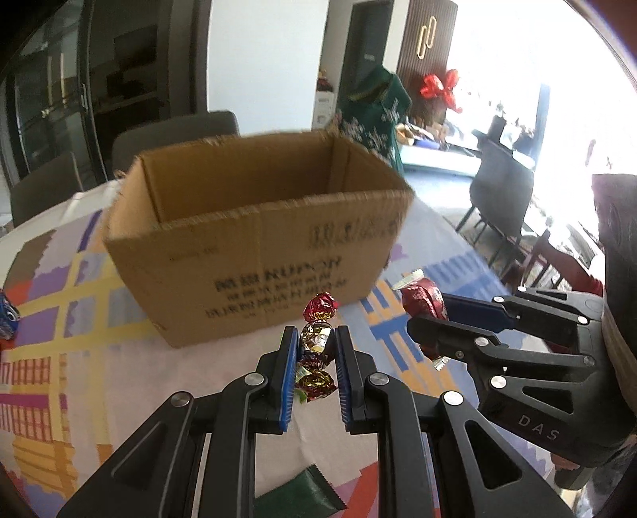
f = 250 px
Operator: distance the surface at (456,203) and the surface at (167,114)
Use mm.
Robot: About 2490 mm apart.
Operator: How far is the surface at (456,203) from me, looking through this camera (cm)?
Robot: 205.3 cm from the camera.
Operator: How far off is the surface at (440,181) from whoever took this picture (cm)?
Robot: Looks like 233.5 cm.
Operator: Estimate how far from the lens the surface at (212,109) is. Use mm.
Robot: The surface at (212,109) sits about 958 mm away.
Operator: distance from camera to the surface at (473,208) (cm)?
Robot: I'd say 123.3 cm.
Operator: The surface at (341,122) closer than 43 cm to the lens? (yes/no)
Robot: yes
